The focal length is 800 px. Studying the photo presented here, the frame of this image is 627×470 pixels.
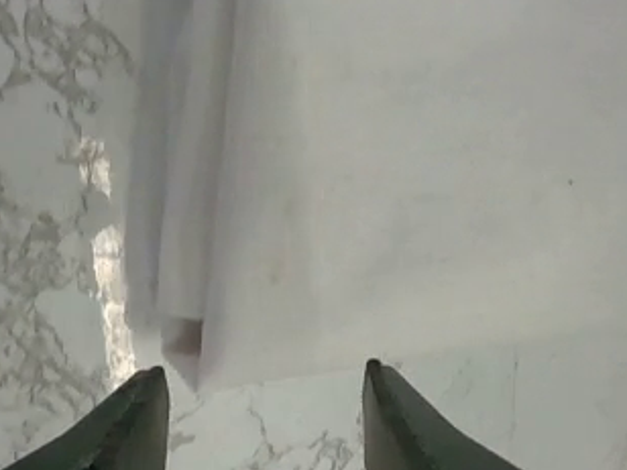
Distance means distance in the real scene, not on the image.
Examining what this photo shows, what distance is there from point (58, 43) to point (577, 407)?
241 millimetres

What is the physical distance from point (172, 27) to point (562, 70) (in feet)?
0.344

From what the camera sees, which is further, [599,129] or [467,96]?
[599,129]

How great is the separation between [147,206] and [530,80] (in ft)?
0.346

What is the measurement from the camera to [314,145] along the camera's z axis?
0.190 metres

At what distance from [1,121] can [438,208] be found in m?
0.108

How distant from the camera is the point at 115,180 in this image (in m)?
0.194

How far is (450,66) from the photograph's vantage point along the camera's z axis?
20.3 cm

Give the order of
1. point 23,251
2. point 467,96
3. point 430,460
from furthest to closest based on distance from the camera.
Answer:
point 467,96 → point 23,251 → point 430,460

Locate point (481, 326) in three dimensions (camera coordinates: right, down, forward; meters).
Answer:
(0.047, 0.026, 0.228)

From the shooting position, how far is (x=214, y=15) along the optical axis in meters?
0.194

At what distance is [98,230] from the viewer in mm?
195

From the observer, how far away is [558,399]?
0.311m

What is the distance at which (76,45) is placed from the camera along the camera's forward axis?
0.182 m

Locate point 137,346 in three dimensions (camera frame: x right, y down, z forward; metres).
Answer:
(-0.047, 0.030, 0.208)

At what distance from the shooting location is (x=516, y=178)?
0.218 metres

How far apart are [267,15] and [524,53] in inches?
2.84

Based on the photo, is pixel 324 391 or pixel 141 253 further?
pixel 324 391

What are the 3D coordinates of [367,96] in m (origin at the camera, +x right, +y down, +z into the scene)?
(0.013, -0.033, 0.194)

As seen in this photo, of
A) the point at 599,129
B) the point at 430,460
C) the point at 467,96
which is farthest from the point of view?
the point at 599,129

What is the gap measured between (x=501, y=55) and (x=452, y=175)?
0.109ft

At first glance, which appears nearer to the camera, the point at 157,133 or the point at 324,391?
the point at 157,133

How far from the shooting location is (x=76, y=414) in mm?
203
